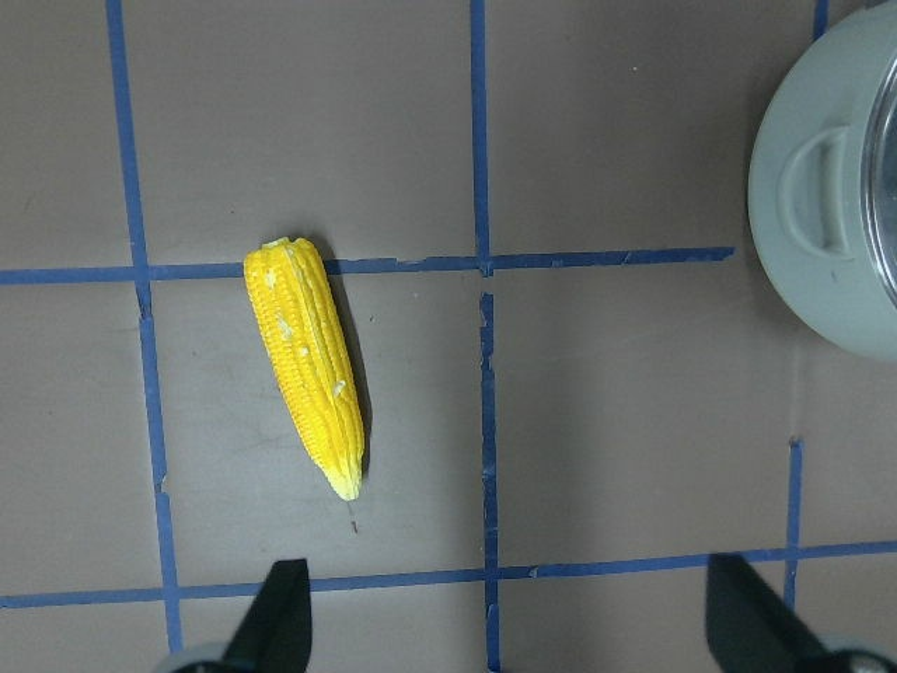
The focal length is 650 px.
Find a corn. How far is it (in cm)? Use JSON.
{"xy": [290, 297], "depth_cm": 41.1}
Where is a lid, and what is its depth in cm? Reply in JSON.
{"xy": [873, 157], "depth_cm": 33.9}
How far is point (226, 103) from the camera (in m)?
0.438
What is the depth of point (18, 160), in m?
0.434
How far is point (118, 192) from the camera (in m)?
0.442
